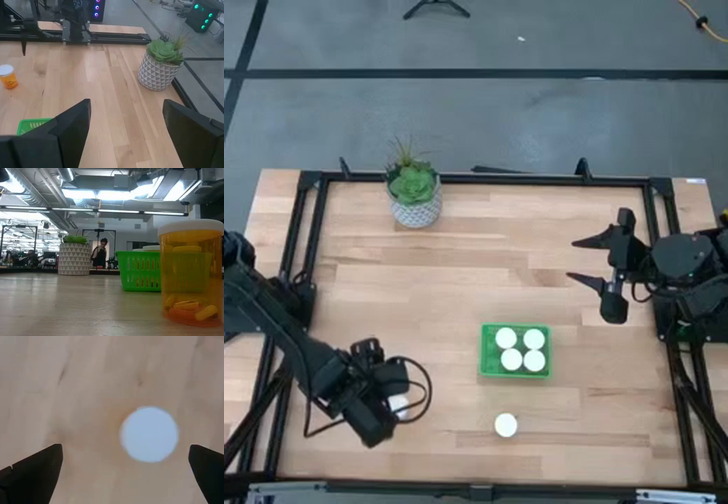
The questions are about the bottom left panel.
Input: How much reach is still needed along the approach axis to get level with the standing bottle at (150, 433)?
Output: roughly 39 mm
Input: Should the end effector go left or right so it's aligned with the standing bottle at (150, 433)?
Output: right
